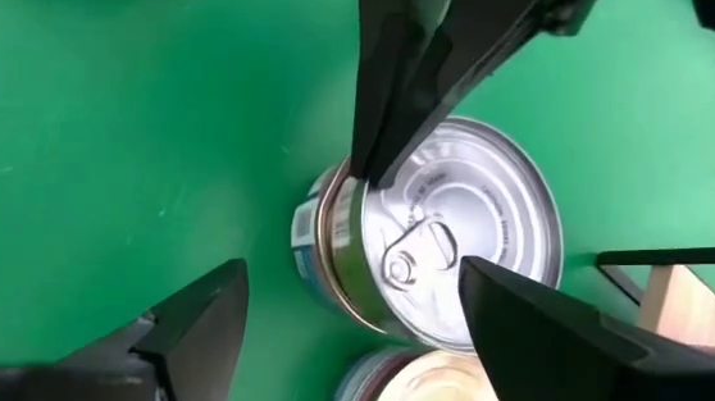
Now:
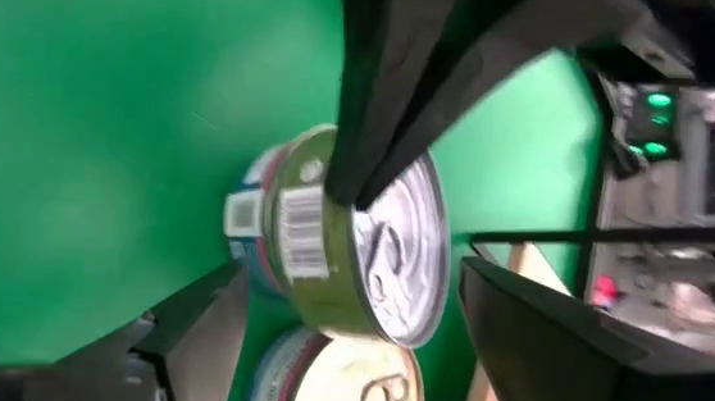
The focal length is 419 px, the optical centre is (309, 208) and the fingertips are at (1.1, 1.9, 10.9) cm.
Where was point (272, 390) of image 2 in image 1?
out of view
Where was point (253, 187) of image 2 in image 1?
[313, 197]
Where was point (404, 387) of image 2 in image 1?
out of view
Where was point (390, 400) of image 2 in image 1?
out of view
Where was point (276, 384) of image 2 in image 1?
out of view
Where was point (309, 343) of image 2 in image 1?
[388, 363]
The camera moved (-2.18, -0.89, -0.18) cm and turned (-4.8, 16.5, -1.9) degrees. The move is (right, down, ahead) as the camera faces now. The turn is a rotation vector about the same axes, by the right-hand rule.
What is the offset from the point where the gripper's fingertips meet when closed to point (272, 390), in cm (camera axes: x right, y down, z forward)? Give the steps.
Same point in image 1: out of view, so can't triangulate
Depth by eye ≈ 18.5 cm
Right of the camera = (x - centre x) * depth / focal length = (272 - 309) * 18.5 / 419 = -1.6 cm
Down from the camera = (y - centre y) * depth / focal length = (390 - 208) * 18.5 / 419 = 8.0 cm
From the fingertips = (right, down, depth) - fingertips = (-1.6, 8.0, 18.5) - (1.1, 1.9, 10.9) = (-2.7, 6.1, 7.6) cm
Between the fingers? no
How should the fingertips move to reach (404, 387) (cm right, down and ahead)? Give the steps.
Same point in image 1: out of view, so can't triangulate
Depth by eye ≈ 21.2 cm
Right of the camera = (x - centre x) * depth / focal length = (404 - 309) * 21.2 / 419 = 4.8 cm
Down from the camera = (y - centre y) * depth / focal length = (387 - 208) * 21.2 / 419 = 9.1 cm
From the fingertips = (right, down, depth) - fingertips = (4.8, 9.1, 21.2) - (1.1, 1.9, 10.9) = (3.7, 7.2, 10.3) cm
Between the fingers? no
